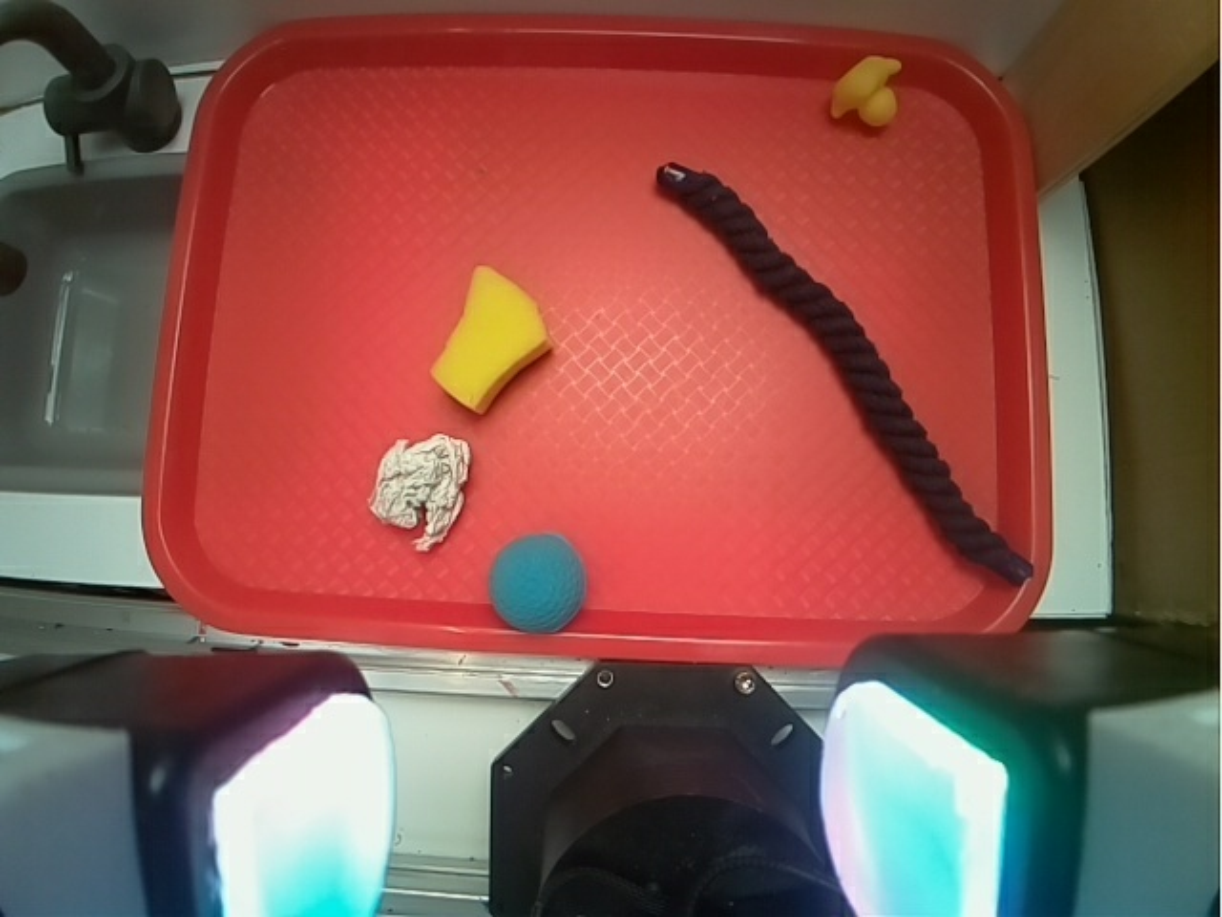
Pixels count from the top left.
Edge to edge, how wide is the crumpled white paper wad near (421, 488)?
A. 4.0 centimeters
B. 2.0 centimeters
A

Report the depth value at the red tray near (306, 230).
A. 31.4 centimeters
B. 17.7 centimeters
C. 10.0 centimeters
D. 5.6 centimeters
A

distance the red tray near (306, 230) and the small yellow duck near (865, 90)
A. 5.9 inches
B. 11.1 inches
B

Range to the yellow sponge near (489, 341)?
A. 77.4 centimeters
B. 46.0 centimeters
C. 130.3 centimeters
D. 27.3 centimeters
D

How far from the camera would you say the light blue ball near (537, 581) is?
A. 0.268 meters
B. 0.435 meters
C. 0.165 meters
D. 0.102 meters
A

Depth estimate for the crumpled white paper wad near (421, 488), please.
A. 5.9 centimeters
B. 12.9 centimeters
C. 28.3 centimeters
C

